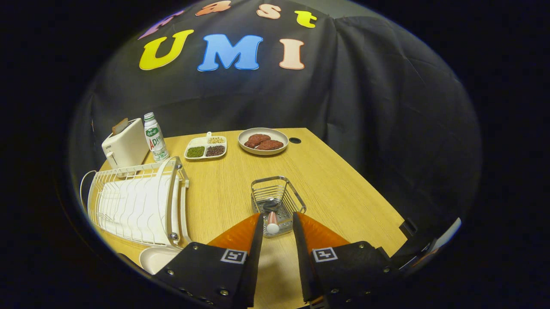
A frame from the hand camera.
Question: does the camera sit more than 0.2 m from the point at column 274, row 204
(yes/no)
Answer: Yes.

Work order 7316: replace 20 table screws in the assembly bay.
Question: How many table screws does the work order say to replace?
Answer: The work order says to replace 20 table screws.

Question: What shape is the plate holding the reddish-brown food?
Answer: Round

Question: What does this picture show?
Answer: A wide-angle view over a gripper's fingers shows a light wooden table with a wire basket, dishes of food, a dish rack, a bottle and a white toaster-like box, in front of a dark curtain.

Question: Would you say the point at column 299, row 89 is behind the point at column 163, row 201, depth-wise, from the camera's view? (yes/no)
Answer: Yes.

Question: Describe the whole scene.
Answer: A light wooden table stands in front of a dark curtain decorated with large colourful letters. On it are a small wire basket, a plate of reddish-brown food, a divided dish, a bottle, a white box-shaped appliance and a white wire rack. The black and orange fingers of a gripper reach in from the bottom of the view.

Question: Give me the range from the camera to the table at column 335, row 189.
Answer: 0.356 m.

